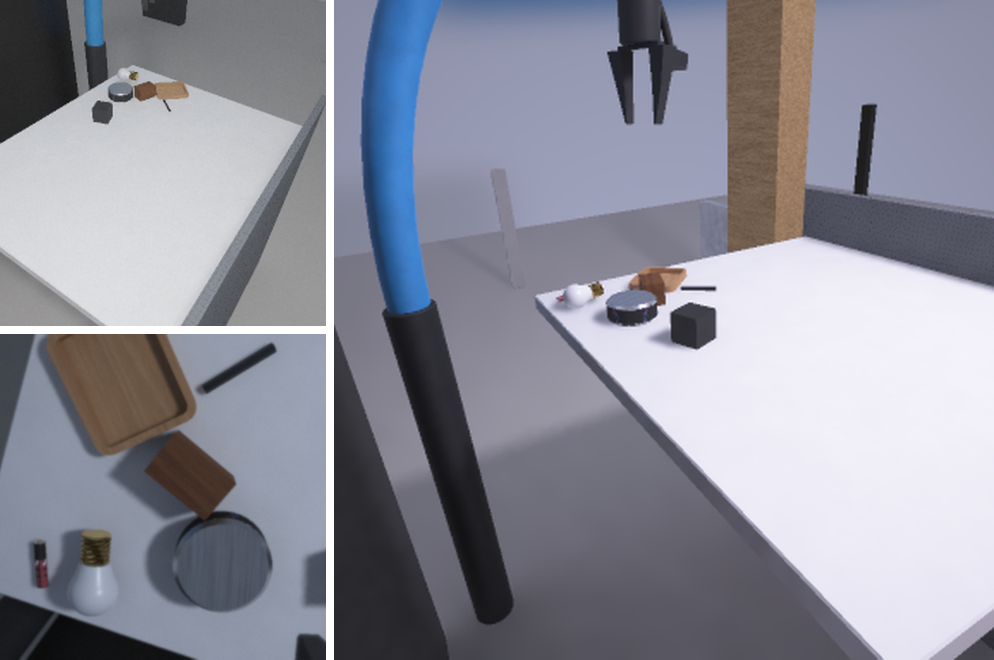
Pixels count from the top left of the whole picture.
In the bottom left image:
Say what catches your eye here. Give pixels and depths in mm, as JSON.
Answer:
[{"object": "can", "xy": [222, 562], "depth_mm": 355}, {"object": "battery", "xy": [41, 564], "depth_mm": 400}, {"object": "bulb", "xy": [93, 576], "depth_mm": 368}, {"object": "tray", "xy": [122, 385], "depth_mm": 365}, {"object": "block", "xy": [191, 475], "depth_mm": 337}]

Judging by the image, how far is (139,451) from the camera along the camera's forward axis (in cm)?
37.9

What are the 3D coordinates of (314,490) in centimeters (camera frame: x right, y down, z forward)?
(13.5, -0.6, 36.9)

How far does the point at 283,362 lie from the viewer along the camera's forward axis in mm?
350

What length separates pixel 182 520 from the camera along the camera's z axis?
0.388m

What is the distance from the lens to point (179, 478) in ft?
1.110

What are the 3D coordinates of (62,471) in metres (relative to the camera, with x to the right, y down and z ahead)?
(-0.090, -0.022, 0.390)

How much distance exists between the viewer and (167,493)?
38.4cm

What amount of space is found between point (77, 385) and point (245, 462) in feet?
0.517

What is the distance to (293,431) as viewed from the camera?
360 mm

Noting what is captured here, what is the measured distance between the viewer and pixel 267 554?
0.351 m

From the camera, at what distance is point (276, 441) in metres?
0.364
